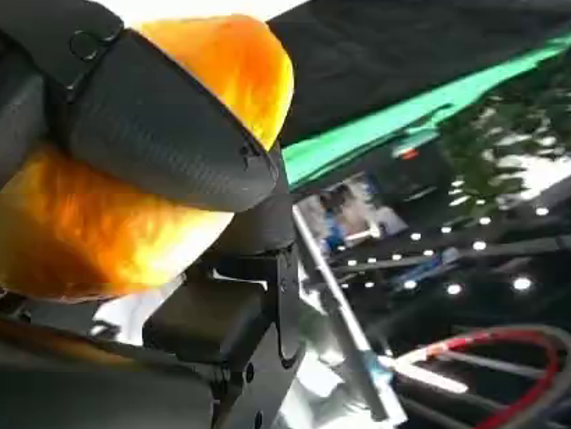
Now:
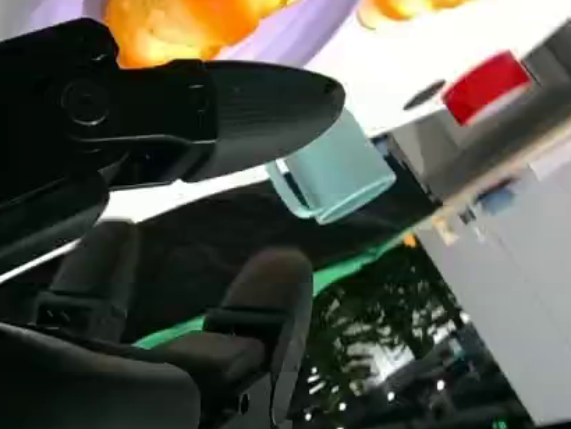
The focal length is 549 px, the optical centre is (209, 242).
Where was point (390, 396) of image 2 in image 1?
[541, 211]
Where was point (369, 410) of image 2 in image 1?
[515, 225]
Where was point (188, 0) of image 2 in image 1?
out of view
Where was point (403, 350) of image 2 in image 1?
[566, 161]
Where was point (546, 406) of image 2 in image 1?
out of view
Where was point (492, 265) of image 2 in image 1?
out of view
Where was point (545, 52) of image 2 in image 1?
out of view
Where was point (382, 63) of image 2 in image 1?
out of view
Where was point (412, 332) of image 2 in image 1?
out of view
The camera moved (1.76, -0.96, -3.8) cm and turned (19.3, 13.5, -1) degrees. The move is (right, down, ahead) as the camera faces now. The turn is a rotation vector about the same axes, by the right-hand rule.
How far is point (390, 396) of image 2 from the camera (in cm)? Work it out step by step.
Same point in image 1: (541, 211)
Lens distortion: small
With the camera's turn undone = (541, 211) rotated by (-19.3, -13.5, 1) degrees = (391, 399)
Shift in y = 399 - 396 = 3 px, too small to triangulate
Depth ~ 505.0 cm
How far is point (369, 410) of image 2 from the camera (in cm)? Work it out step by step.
Same point in image 1: (515, 225)
Lens distortion: small
With the camera's turn undone = (515, 225) rotated by (-19.3, -13.5, 1) degrees = (370, 413)
Shift in y = 413 - 410 = 3 px, too small to triangulate
Depth ~ 505.2 cm
